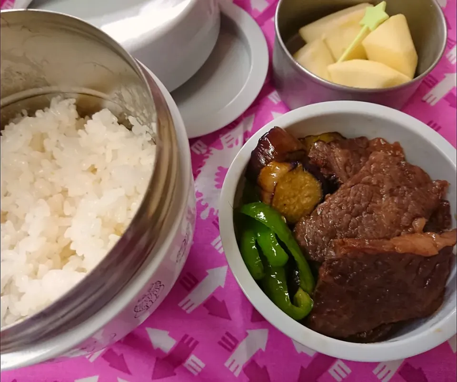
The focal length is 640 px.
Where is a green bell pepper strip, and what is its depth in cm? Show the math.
Location: (284, 237)
Edge pixels: (255, 202), (313, 288)
Span in the image = √((313 - 255)² + (288 - 202)²) = 104 px
Actual span ≈ 4.2 cm
Distance = focal length · actual span / span in the image = 640 · 4.2 / 104 = 25.8 cm
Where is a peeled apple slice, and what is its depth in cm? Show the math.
Location: (365, 75)
Edge pixels: (328, 71), (409, 78)
Span in the image = √((409 - 328)² + (78 - 71)²) = 81 px
Actual span ≈ 3.6 cm
Distance = focal length · actual span / span in the image = 640 · 3.6 / 81 = 28.4 cm
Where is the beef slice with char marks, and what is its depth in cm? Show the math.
Location: (371, 206)
Edge pixels: (297, 240), (445, 181)
Span in the image = √((445 - 297)² + (240 - 181)²) = 159 px
Actual span ≈ 6.6 cm
Distance = focal length · actual span / span in the image = 640 · 6.6 / 159 = 26.6 cm
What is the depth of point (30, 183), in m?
0.230
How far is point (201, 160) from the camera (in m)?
0.300
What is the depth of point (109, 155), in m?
0.234
